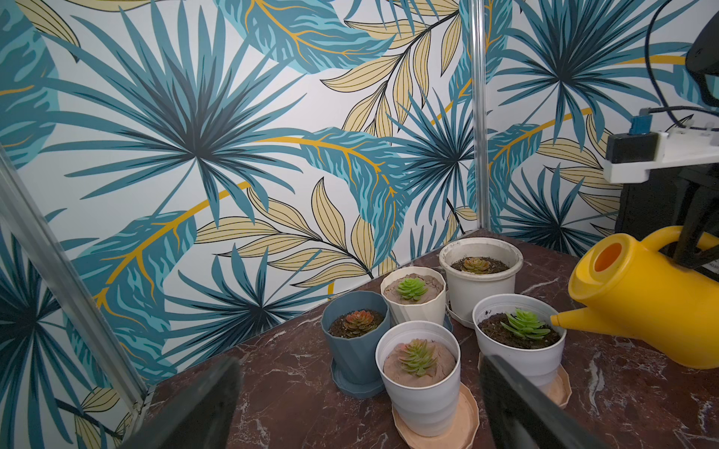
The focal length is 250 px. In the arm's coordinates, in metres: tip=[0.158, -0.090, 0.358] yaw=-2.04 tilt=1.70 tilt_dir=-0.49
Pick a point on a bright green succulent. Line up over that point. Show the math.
Bright green succulent: at (523, 325)
Where the gripper would land: below the image
Offset right in the image ≈ 0.224 m
Offset up in the image ≈ 0.254 m
Image right, in the arm's axes = (cos(yaw), sin(yaw)) = (cos(-2.04), sin(-2.04)) = (-0.452, -0.892)
Image up, in the arm's axes = (-sin(yaw), cos(yaw)) = (0.892, -0.452)
Move = offset right × image right + offset up × image up = 0.224 × (-0.452, -0.892) + 0.254 × (0.892, -0.452) = (0.125, -0.315) m
Target = tip + move = (0.158, -0.090) + (0.125, -0.315) = (0.283, -0.405) m
Length of the move = √(0.125² + (-0.315)²) = 0.339 m
Lined up to begin with (within 0.02 m)? 0.339 ≥ 0.02, so no
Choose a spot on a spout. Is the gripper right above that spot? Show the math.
Spout: at (576, 321)
Where the gripper would land: below the image
Offset right in the image ≈ 0.273 m
Offset up in the image ≈ 0.214 m
Image right, in the arm's axes = (cos(yaw), sin(yaw)) = (cos(-2.04), sin(-2.04)) = (-0.452, -0.892)
Image up, in the arm's axes = (-sin(yaw), cos(yaw)) = (0.892, -0.452)
Move = offset right × image right + offset up × image up = 0.273 × (-0.452, -0.892) + 0.214 × (0.892, -0.452) = (0.067, -0.340) m
Target = tip + move = (0.158, -0.090) + (0.067, -0.340) = (0.225, -0.430) m
Length of the move = √(0.067² + (-0.340)²) = 0.347 m
Lined up (within 0.02 m)? 0.347 ≥ 0.02, so no
